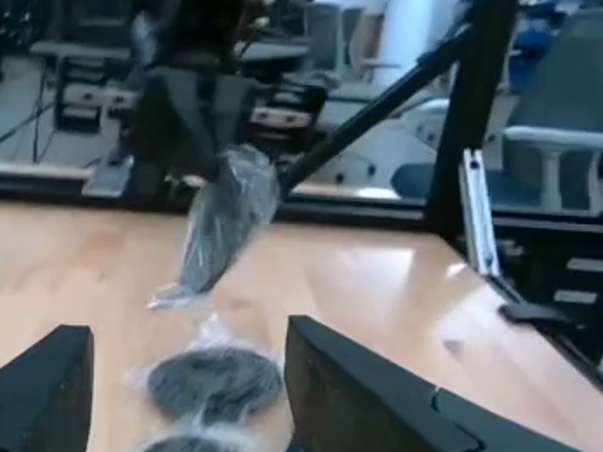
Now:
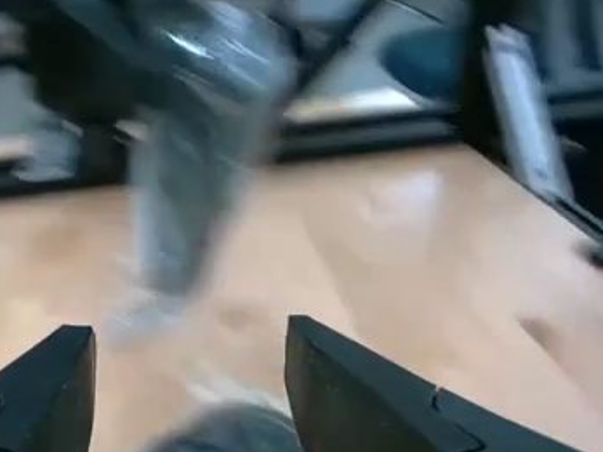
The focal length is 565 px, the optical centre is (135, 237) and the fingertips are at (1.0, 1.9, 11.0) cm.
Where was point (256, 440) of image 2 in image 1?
[244, 367]
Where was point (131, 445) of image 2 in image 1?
[151, 362]
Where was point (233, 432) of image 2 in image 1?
[227, 358]
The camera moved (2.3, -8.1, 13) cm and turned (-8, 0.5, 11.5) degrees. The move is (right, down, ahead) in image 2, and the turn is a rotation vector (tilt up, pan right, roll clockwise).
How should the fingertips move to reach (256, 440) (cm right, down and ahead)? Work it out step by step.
In image 1: (244, 367)
Lens distortion: small
Corrected for the turn = (244, 367) rotated by (8, -0.5, -11.5) degrees = (252, 263)
Shift in y = 263 - 440 = -177 px
Pixels from centre = 263 - 237 = 26 px
Depth = (focal length × move down - pixels from centre × move ahead) / shift = (565 × (-8.1) - 26 × 13) / (-177) = (-4576.5 - 338) / (-177) = -4914.5 / (-177) = 27.8 cm
Right of the camera = (x - centre x) × depth / focal length = (256 - 135) × 27.8 / 565 = 6.0 cm
Down from the camera = (y - centre y) × depth / focal length = (440 - 237) × 27.8 / 565 = 10.0 cm
From the fingertips = (right, down, depth) - fingertips = (6.0, 10.0, 27.8) - (1.0, 1.9, 11.0) = (5.0, 8.1, 16.8) cm
Between the fingers? no
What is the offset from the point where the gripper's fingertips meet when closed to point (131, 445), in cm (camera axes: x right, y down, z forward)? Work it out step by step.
In image 1: (151, 362)
Lens distortion: small
Corrected for the turn = (151, 362) rotated by (8, -0.5, -11.5) degrees = (162, 277)
Shift in y = 277 - 445 = -168 px
Pixels from centre = 277 - 237 = 40 px
Depth = (focal length × move down - pixels from centre × move ahead) / shift = (565 × (-8.1) - 40 × 13) / (-168) = (-4576.5 - 520) / (-168) = -5096.5 / (-168) = 30.3 cm
Right of the camera = (x - centre x) × depth / focal length = (131 - 135) × 30.3 / 565 = -0.2 cm
Down from the camera = (y - centre y) × depth / focal length = (445 - 237) × 30.3 / 565 = 11.2 cm
From the fingertips = (right, down, depth) - fingertips = (-0.2, 11.2, 30.3) - (1.0, 1.9, 11.0) = (-1.2, 9.3, 19.3) cm
Between the fingers? no
